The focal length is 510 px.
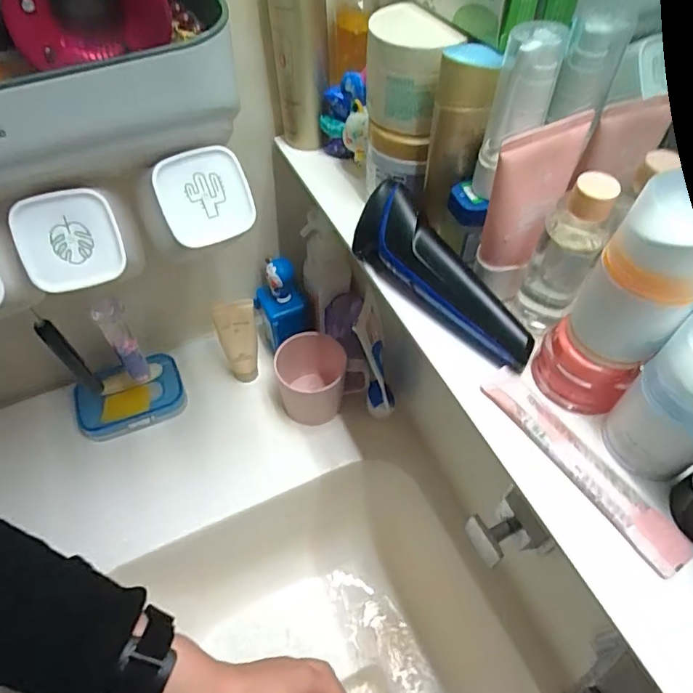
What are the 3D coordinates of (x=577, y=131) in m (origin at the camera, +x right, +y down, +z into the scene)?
(0.124, -0.116, 0.277)

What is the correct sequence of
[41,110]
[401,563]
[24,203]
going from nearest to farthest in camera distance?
1. [41,110]
2. [24,203]
3. [401,563]

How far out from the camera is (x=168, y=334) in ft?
2.01

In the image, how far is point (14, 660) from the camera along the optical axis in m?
0.31

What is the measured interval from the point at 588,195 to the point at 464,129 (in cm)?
9.6

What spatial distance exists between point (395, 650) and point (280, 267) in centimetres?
45.0

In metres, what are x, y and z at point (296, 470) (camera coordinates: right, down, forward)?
(-0.053, 0.132, 0.549)

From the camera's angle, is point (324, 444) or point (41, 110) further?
point (324, 444)

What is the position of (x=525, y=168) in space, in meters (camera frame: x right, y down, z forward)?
(0.096, -0.095, 0.275)

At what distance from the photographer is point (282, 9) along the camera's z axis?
0.38 meters

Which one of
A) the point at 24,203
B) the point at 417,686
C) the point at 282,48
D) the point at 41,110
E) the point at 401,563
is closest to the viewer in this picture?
the point at 41,110

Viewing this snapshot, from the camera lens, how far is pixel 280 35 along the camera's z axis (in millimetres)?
398

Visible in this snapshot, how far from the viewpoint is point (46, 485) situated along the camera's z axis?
533 millimetres

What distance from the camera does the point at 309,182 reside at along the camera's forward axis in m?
0.47

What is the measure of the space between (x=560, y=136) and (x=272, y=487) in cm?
41.8

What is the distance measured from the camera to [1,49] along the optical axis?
27.0 centimetres

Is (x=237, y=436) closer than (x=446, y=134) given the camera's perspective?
No

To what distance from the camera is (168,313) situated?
0.59 meters

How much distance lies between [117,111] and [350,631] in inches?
22.42

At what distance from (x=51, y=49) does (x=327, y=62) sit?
0.23m

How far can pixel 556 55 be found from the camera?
0.886 feet

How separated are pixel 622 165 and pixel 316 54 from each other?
256 millimetres

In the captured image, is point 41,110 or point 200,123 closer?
point 41,110
